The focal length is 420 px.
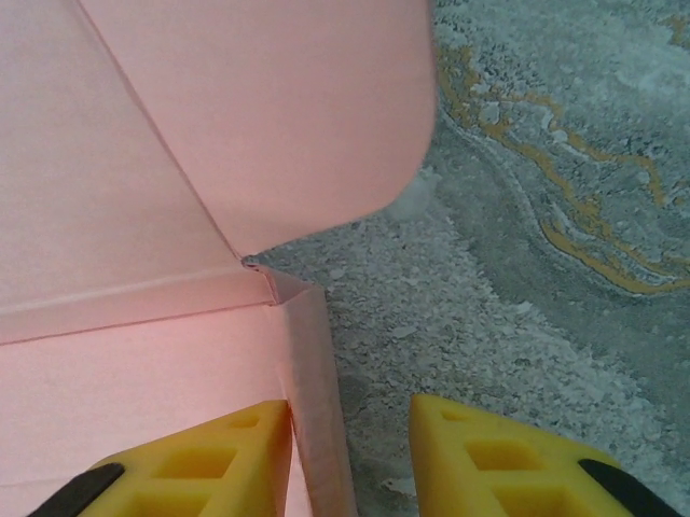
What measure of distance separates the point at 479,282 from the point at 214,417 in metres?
0.078

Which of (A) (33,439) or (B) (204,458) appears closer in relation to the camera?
(B) (204,458)

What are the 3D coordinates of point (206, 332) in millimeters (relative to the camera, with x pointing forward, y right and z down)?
(110, -37, 19)

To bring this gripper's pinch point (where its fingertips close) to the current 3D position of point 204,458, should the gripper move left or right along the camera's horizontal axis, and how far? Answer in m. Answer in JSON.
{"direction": "left", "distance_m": 0.026}

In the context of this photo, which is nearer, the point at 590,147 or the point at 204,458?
the point at 204,458

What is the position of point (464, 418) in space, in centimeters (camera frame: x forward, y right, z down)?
(7.9, 2.2, 3.0)

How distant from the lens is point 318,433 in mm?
87

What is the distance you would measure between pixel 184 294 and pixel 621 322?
0.337 ft

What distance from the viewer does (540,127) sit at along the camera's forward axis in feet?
0.331

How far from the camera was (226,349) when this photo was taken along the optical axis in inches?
4.32

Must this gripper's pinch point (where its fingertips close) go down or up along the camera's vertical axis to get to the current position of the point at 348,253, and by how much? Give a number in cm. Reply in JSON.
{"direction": "up", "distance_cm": 3.7}

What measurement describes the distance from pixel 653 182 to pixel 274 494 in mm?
104

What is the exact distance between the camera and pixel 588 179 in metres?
0.098

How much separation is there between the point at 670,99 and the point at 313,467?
11.3 cm

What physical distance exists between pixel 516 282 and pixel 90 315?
10.9cm

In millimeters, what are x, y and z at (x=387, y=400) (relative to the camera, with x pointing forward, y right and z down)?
(108, 11, 36)

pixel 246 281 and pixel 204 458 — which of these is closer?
pixel 204 458

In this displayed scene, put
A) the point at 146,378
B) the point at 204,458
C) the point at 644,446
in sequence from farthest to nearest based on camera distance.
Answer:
the point at 146,378, the point at 644,446, the point at 204,458

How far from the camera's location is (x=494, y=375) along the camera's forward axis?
10.2 cm

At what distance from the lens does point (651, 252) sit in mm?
94

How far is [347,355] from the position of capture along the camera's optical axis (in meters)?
0.111

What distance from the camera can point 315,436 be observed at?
87 millimetres

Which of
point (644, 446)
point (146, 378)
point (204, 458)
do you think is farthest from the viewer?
point (146, 378)

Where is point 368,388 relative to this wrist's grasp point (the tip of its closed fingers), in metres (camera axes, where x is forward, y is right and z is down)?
(0.016, 0.005, -0.002)

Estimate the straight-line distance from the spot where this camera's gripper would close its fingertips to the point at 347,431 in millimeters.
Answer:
20

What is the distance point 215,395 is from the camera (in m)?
0.112
